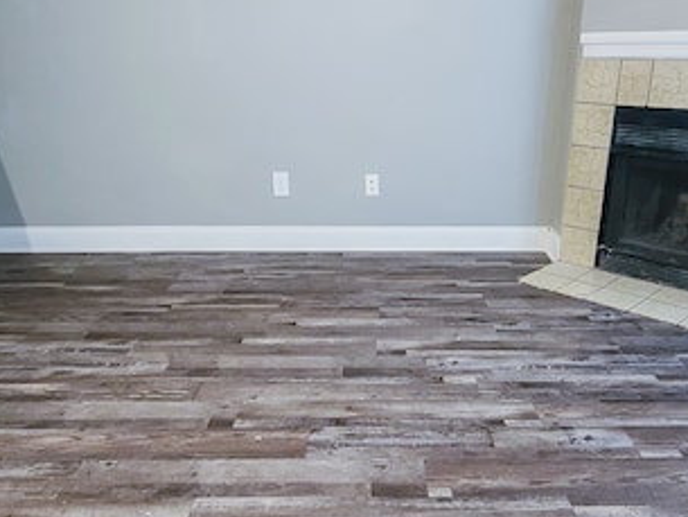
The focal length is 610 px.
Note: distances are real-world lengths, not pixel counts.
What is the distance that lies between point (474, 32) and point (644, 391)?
1.93 meters

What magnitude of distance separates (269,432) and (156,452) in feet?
0.98

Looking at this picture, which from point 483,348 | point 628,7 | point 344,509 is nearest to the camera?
point 344,509

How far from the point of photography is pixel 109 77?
3137 millimetres

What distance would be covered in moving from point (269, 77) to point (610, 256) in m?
1.91

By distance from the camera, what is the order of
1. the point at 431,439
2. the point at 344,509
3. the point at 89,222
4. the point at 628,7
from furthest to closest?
the point at 89,222 > the point at 628,7 > the point at 431,439 > the point at 344,509

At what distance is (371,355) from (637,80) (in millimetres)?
1729

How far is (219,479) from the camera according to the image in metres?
1.55

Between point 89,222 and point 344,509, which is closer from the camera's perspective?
point 344,509

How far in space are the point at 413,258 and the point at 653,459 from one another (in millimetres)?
1785

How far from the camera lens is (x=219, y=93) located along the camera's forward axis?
10.3 ft

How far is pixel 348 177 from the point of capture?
3.23m

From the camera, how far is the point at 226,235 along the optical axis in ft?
11.0

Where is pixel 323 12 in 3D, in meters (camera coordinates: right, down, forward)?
(-0.09, -1.20, 3.00)

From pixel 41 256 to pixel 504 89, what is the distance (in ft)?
8.44

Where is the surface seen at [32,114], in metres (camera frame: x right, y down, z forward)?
(-1.56, -0.73, 3.20)

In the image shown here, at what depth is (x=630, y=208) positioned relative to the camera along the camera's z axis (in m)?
2.81

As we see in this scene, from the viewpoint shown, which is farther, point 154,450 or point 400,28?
point 400,28

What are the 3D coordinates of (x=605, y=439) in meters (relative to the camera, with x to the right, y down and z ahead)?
(0.73, 0.50, 1.64)

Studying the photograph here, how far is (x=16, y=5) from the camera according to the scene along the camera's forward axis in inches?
120

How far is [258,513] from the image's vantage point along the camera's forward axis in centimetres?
142

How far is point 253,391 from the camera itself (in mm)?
1952
